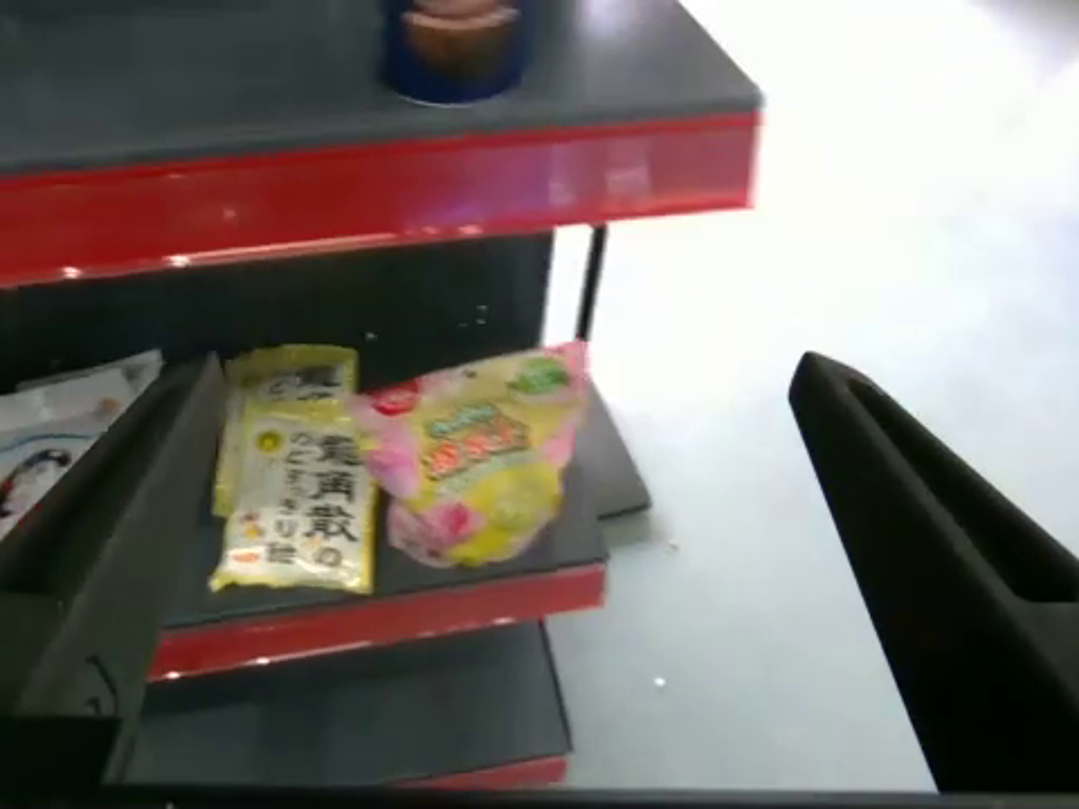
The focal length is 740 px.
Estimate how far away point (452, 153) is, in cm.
29.1
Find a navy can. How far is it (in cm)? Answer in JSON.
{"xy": [457, 41], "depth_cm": 27.8}
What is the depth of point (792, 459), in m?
1.353
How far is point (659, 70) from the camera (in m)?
0.316
